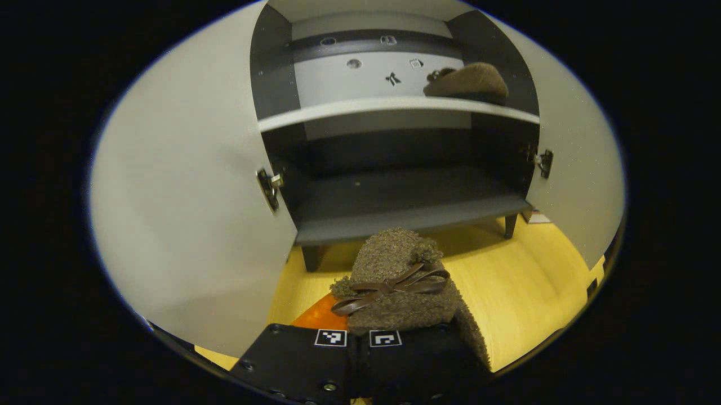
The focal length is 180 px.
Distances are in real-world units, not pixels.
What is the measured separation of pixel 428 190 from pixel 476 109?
0.784 feet

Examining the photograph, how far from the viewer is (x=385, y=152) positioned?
0.46 meters

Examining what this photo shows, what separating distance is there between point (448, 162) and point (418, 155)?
0.331 ft

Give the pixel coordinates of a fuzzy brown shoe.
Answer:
[397,283]

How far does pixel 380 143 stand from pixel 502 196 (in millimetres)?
338

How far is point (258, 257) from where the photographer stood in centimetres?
15.9

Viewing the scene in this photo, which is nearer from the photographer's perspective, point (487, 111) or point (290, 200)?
point (487, 111)

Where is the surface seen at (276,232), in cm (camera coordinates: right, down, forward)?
(-10.4, 3.8, 20.5)

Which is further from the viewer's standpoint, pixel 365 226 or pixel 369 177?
pixel 369 177

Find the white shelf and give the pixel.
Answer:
(388, 107)

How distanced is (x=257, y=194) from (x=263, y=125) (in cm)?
9.5

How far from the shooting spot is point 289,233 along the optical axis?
0.781 feet

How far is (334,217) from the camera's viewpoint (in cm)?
34.0

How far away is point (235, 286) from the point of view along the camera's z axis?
11.3 cm

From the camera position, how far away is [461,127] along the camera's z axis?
412mm

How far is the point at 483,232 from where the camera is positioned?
1.247 ft

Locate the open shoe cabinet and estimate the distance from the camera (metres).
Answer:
(394, 192), 0.391 metres

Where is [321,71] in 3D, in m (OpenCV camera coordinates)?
(-0.098, -0.389, 0.329)

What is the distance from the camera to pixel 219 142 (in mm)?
110

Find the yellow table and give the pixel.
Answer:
[519,292]

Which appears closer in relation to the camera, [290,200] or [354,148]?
[290,200]
